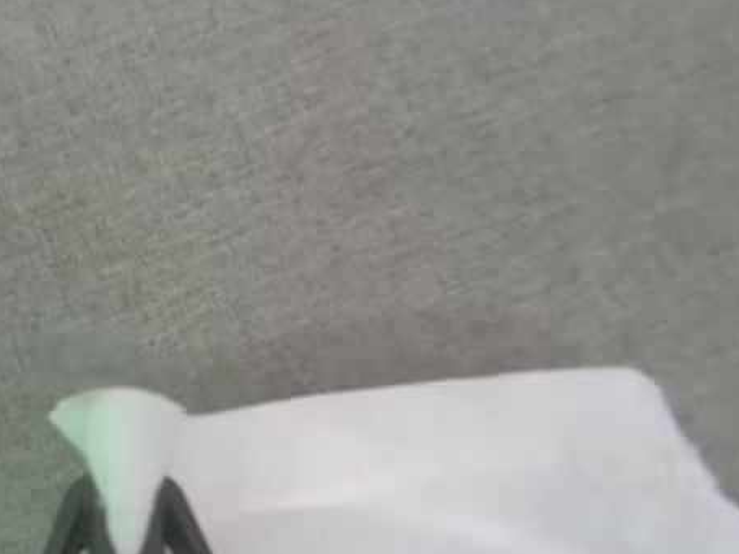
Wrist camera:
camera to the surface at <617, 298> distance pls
19.4cm.

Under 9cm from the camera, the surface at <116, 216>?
No.

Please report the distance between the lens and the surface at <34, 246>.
15.1cm.

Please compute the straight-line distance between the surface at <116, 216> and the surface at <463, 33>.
9.0cm.

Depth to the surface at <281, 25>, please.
18.3cm.

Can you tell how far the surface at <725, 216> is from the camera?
20.9cm.

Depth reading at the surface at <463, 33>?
19.8cm.

